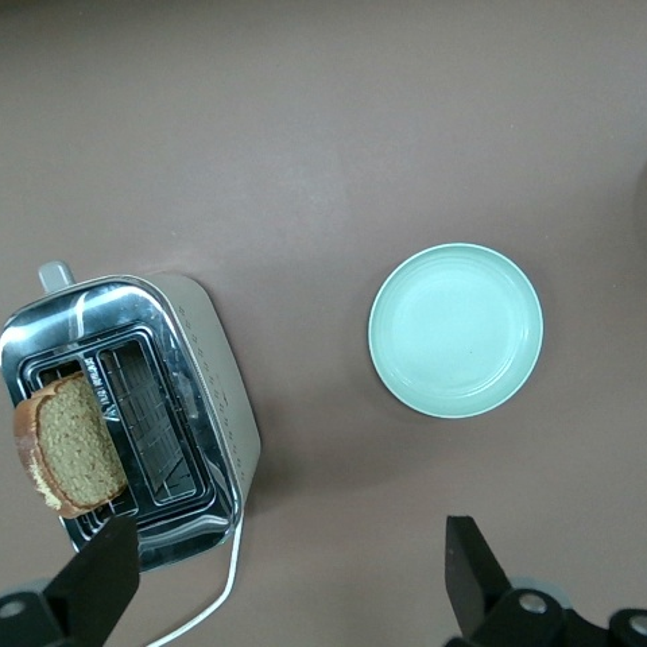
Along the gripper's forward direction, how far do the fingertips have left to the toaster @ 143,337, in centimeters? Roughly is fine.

Still 26 centimeters.

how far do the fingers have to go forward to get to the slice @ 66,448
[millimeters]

235 millimeters forward.

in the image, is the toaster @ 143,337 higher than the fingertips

Yes.

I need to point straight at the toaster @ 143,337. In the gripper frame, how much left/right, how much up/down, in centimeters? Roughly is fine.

It's 14 centimeters to the left and 3 centimeters up in the gripper's frame.

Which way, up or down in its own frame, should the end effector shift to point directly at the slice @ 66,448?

In the end effector's frame, the vertical direction toward the slice @ 66,448 is down.

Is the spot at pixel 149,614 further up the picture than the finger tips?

No.

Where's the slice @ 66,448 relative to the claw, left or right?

From what I can see, left.

